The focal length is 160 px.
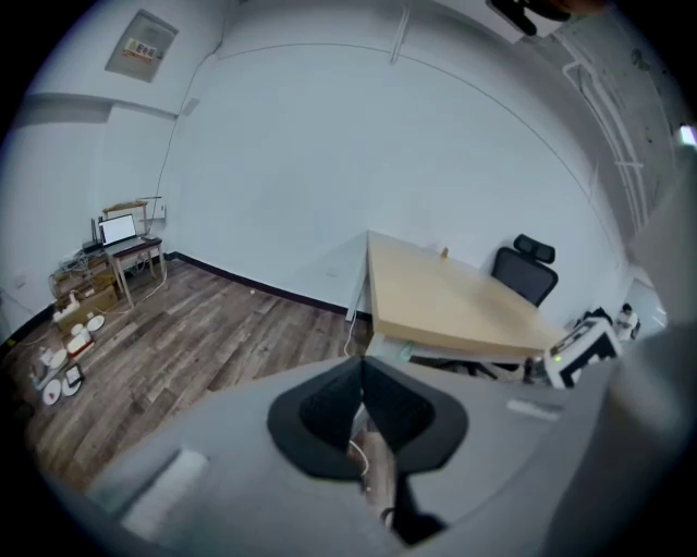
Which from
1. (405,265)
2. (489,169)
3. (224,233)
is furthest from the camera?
(224,233)

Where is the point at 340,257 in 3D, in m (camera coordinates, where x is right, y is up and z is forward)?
(-0.113, 0.132, 1.173)

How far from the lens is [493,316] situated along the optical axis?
0.330 m

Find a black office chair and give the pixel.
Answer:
(524, 272)

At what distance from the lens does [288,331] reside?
40.38 inches

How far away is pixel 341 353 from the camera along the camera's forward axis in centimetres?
99.9

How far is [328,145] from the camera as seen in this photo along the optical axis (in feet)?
2.907

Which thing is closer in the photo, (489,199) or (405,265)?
(405,265)

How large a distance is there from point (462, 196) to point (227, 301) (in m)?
1.879

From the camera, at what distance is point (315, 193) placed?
1.011 meters

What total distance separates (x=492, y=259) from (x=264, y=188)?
184.0cm

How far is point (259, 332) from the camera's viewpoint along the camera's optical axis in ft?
3.077

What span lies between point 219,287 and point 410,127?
185.6cm

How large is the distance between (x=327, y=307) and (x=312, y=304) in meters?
0.130

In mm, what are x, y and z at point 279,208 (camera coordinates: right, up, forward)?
(-542, 477, 1053)

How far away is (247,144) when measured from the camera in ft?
2.830

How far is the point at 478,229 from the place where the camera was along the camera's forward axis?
1.040m

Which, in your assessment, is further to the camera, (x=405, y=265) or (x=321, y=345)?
(x=321, y=345)
